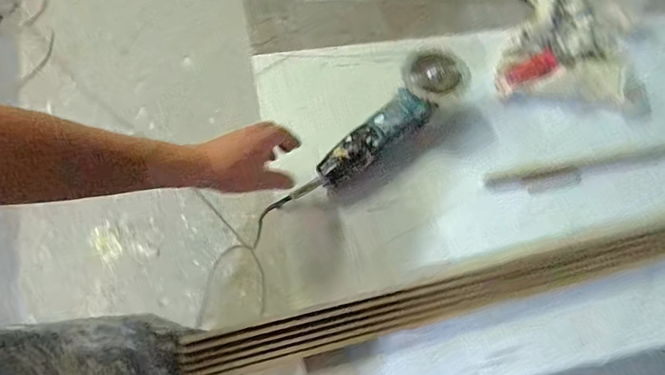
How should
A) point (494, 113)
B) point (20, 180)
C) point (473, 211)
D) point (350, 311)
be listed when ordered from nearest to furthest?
point (20, 180)
point (350, 311)
point (473, 211)
point (494, 113)

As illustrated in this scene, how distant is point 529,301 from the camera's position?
0.579m

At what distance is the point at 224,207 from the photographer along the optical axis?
1.475 metres

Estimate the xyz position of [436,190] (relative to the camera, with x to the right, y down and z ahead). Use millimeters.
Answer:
(159, 4, 646)

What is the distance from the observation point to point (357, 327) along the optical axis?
1.760ft

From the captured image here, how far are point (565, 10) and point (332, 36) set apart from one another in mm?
453

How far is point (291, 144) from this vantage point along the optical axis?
0.554m

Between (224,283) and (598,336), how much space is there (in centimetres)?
104.9

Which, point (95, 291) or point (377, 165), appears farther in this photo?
point (95, 291)

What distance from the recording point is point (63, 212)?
1325 mm

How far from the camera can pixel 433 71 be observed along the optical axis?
0.643 metres

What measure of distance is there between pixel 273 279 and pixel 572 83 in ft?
3.145

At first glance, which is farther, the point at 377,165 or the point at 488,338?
the point at 377,165

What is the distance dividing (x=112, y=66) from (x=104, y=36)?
0.125 metres

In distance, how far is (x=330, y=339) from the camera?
52.8 centimetres

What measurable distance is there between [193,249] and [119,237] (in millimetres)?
237

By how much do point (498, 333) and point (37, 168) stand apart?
55.7 centimetres

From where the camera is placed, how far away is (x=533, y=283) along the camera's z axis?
0.586m

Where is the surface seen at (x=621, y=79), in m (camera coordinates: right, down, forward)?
(0.516, -0.194, 0.752)

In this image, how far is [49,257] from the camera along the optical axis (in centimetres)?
128.9

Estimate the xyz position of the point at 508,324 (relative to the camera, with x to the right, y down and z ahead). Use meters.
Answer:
(0.236, 0.184, 0.566)

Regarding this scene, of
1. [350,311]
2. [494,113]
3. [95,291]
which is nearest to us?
[350,311]

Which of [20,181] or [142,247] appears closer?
[20,181]
